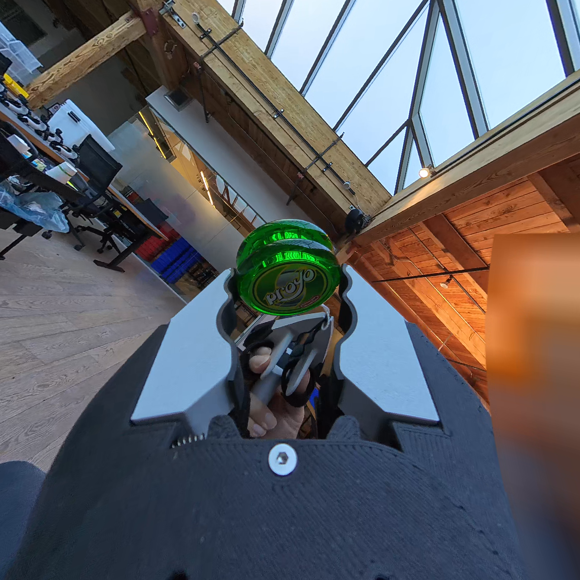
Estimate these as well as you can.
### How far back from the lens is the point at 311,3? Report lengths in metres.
It's 3.566 m away.

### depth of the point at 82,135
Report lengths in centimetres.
About 298.4 cm.

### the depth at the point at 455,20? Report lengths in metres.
Approximately 2.856 m.

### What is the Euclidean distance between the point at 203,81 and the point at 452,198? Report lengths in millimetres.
It's about 5408 mm.

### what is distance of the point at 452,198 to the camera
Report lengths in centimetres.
224.1 cm, roughly.

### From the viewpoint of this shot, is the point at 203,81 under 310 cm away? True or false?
false

